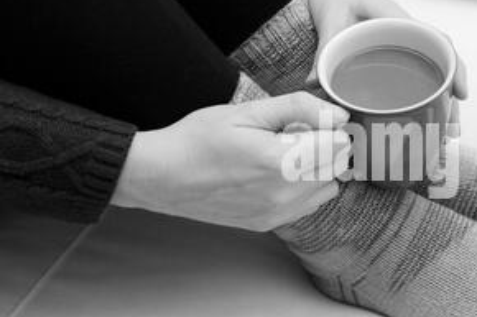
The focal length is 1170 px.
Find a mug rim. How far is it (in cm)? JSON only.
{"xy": [387, 22], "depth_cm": 72.8}
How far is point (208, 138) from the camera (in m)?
0.700
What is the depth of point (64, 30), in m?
0.702
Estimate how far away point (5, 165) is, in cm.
70.9
